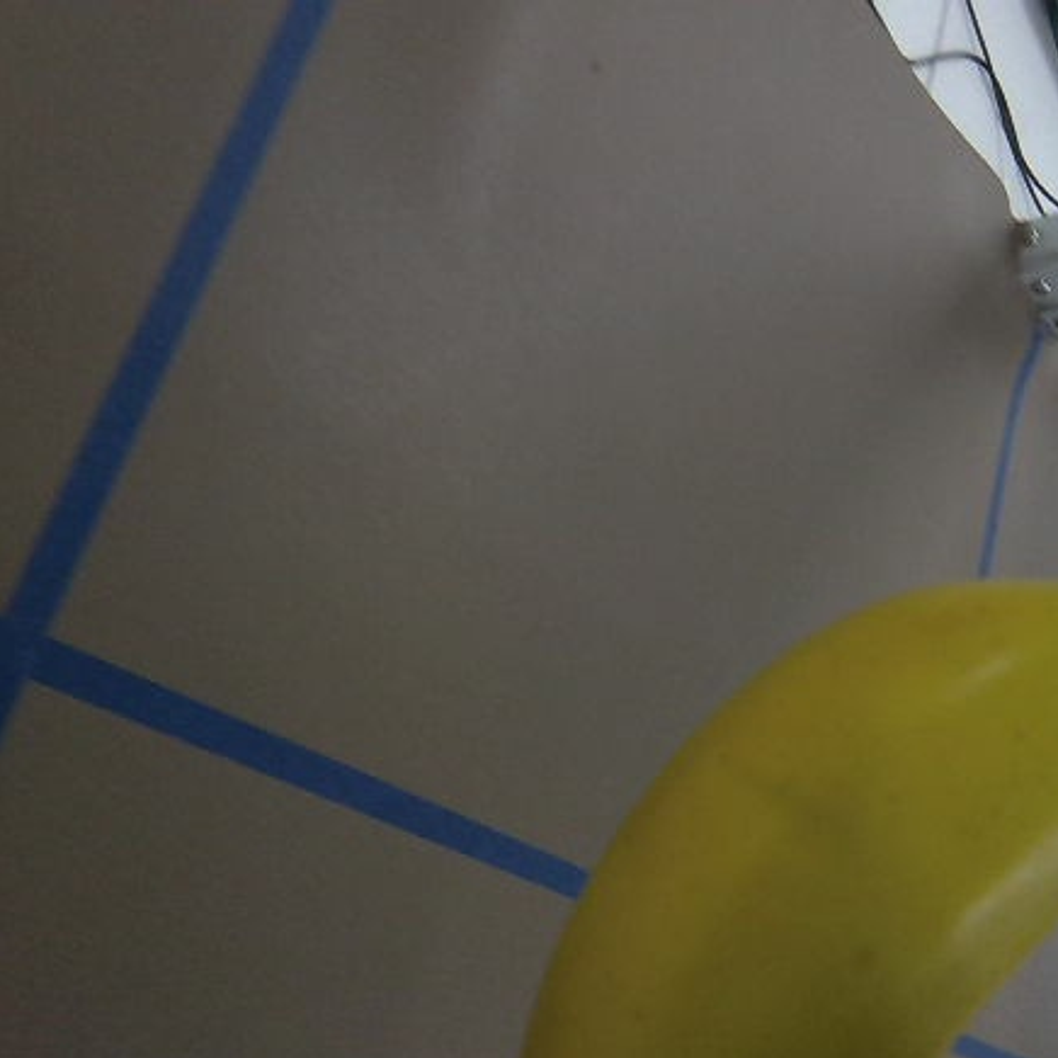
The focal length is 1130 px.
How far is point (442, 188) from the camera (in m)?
0.33
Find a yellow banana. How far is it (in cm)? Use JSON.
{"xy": [918, 899], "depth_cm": 13.4}
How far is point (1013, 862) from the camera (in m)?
0.14
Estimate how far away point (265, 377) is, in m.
0.29
